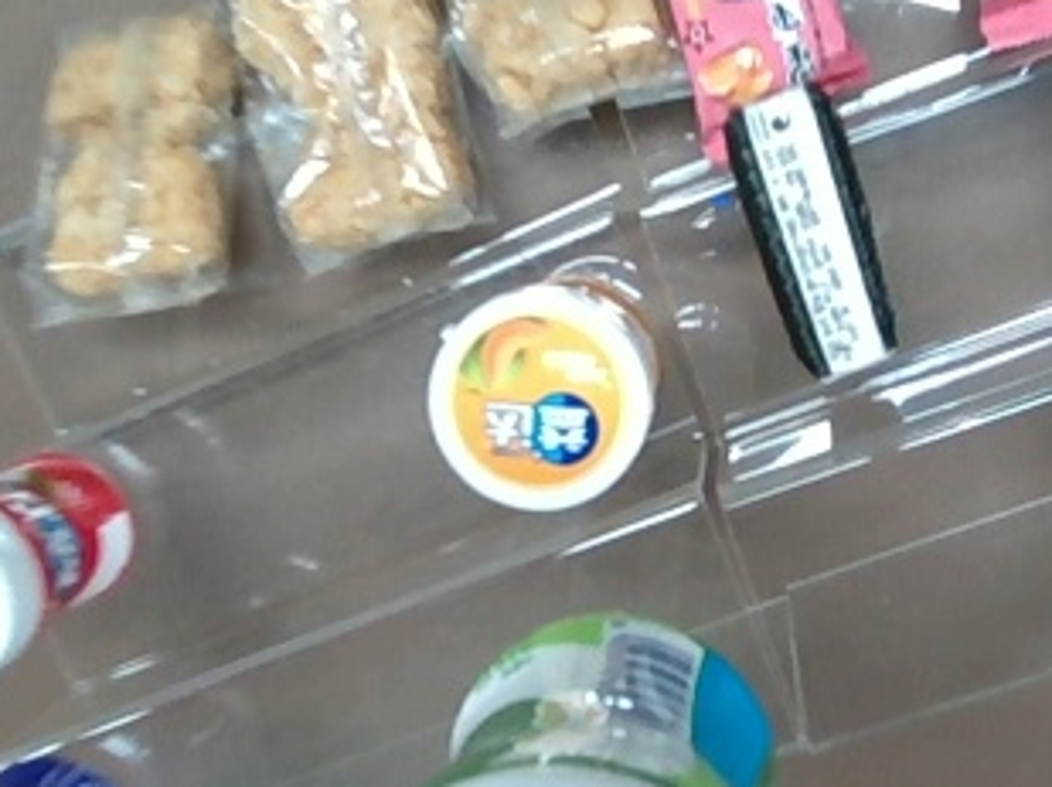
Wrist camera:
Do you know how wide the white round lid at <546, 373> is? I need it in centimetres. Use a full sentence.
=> The white round lid at <546, 373> measures 5.6 cm across.
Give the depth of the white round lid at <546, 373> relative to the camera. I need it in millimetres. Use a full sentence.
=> The range from the camera to the white round lid at <546, 373> is 323 mm.
